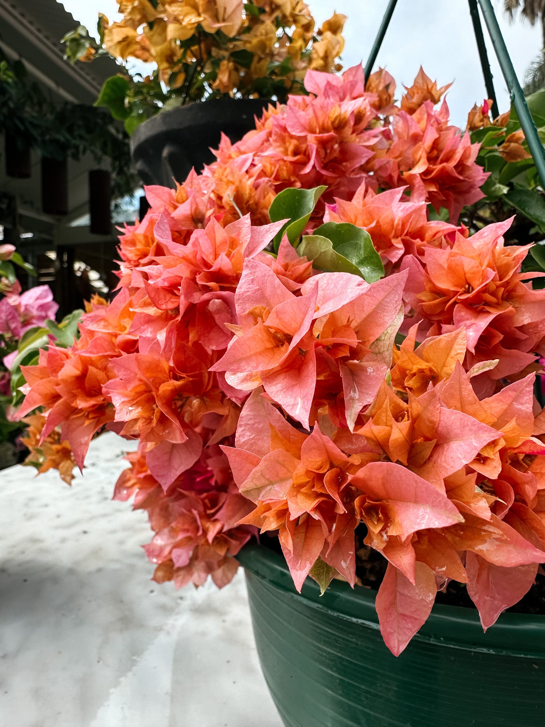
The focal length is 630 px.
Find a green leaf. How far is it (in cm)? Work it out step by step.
Pixel: (354, 248)
Edges: (325, 222), (383, 275)
Apparent size = √((383 − 325)² + (275 − 222)²) = 79 px
Physical size ≈ 4.7 cm
Depth = focal length × physical size / apparent size = 630 × 4.7 / 79 = 37.5 cm
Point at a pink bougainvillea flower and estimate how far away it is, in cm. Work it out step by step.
Pixel: (296, 488)
Edges: (248, 399), (352, 584)
Apparent size = √((352 − 248)² + (584 − 399)²) = 212 px
Physical size ≈ 10.1 cm
Depth = focal length × physical size / apparent size = 630 × 10.1 / 212 = 30.0 cm
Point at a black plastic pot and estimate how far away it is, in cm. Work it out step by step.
Pixel: (189, 137)
Edges: (135, 163), (266, 99)
Apparent size = √((266 − 135)² + (163 − 99)²) = 146 px
Physical size ≈ 18.2 cm
Depth = focal length × physical size / apparent size = 630 × 18.2 / 146 = 78.5 cm
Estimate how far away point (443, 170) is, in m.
0.464
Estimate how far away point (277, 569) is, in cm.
41.9
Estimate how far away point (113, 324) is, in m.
0.433
